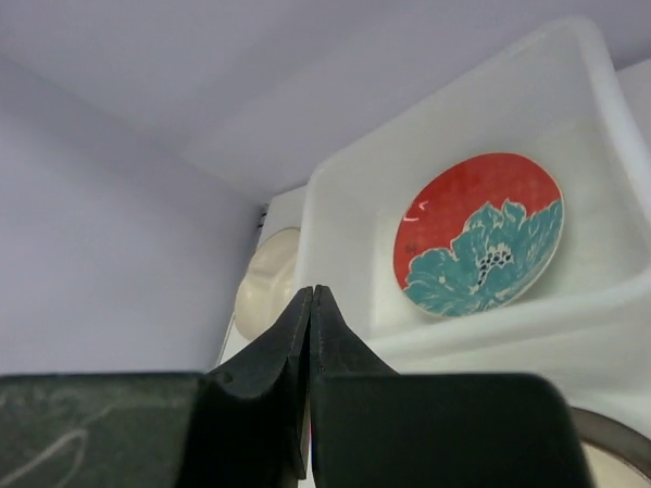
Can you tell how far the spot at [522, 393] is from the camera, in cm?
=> Roughly 3.3 cm
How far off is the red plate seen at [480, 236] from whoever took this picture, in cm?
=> Roughly 49.1 cm
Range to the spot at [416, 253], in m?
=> Roughly 0.544 m
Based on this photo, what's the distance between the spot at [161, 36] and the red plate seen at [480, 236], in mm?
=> Roughly 531 mm
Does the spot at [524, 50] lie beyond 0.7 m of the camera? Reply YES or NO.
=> NO
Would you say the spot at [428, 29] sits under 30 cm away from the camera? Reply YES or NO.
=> NO
